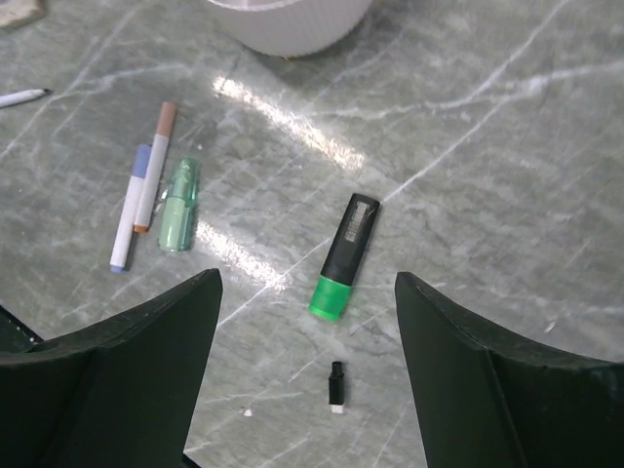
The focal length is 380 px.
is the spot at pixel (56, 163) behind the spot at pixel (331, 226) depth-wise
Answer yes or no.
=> Yes
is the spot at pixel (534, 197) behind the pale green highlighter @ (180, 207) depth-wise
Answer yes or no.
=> No
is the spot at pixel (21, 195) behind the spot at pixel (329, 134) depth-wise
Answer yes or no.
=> Yes
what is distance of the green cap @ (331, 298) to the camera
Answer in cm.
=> That's 31.1 cm.
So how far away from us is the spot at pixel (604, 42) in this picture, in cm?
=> It's roughly 28.3 cm from the lens.
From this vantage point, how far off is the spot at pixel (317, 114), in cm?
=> Maybe 32.9 cm.
